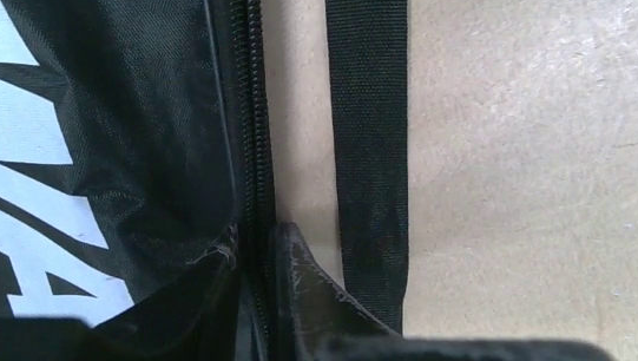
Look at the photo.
I need the actual distance from the spot at column 214, row 153 to the zip near column 248, row 38, not the on-screen one. (Unit: mm) About 37 millimetres, straight-line.
I need the actual distance from the spot at column 359, row 113 to the spot at column 347, row 123, not the on-screen one. (Unit: mm) About 4 millimetres, straight-line.
I need the actual distance from the spot at column 500, row 10 to the spot at column 326, row 136, not the on-screen one. (Unit: mm) About 52 millimetres, straight-line.
I need the actual distance from the spot at column 589, row 247 to the spot at column 481, row 163, not the on-screen one. (Unit: mm) About 38 millimetres, straight-line.
